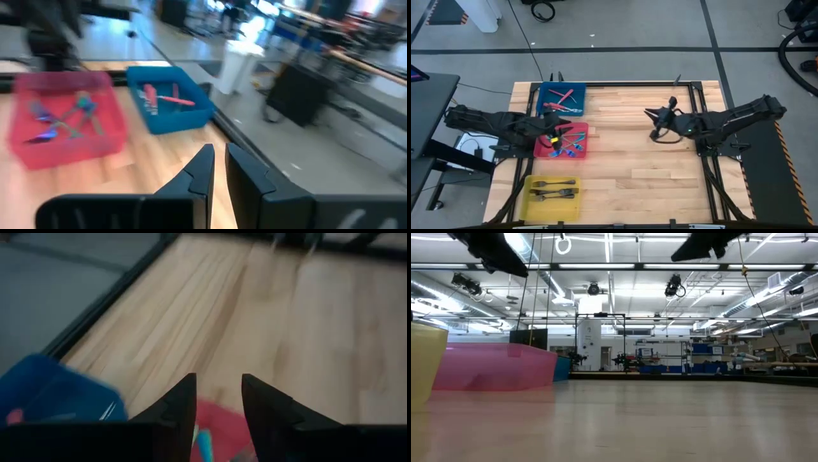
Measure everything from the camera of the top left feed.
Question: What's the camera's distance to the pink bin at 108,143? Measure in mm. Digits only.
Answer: 398

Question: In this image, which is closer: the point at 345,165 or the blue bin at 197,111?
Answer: blue bin at 197,111

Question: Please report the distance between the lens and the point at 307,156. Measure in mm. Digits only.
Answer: 1981

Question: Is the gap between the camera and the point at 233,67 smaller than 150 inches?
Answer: Yep

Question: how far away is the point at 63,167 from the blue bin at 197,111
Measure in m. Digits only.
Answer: 0.303

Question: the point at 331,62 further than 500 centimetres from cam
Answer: Nope

